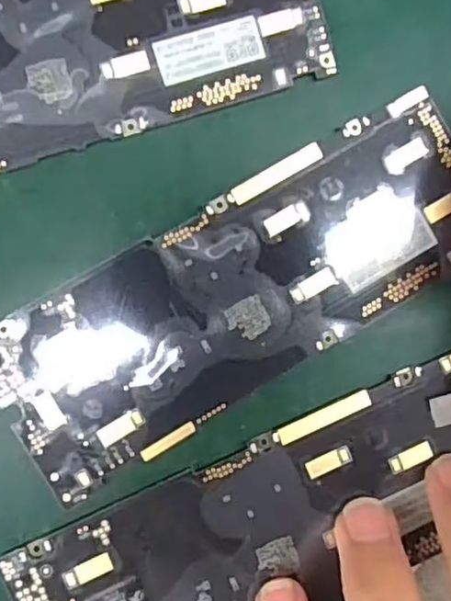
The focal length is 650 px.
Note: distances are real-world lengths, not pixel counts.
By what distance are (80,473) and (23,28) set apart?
0.10m

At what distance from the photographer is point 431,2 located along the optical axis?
166 millimetres

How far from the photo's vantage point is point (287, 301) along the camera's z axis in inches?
6.16

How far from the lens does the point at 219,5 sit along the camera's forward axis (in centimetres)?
15.3

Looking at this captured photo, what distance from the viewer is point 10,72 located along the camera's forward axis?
149mm

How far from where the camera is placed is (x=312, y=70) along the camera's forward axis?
15.7cm

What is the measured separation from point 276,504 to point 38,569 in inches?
2.24

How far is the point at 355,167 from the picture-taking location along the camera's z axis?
15.8 cm

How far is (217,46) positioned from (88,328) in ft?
0.24

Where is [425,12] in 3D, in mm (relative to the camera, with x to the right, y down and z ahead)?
(52, -75, 165)

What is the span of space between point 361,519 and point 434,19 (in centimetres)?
12.7

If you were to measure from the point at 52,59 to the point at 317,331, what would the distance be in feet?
0.29

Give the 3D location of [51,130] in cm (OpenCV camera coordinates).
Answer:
(-4.0, -4.0, 15.1)

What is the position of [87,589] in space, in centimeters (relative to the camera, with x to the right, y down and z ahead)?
(-3.2, 6.7, 15.3)

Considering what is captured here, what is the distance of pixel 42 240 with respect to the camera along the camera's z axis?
0.15 metres

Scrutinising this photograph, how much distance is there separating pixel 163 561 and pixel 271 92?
4.51 inches

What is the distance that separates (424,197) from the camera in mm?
159

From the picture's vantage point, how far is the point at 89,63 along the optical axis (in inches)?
5.94
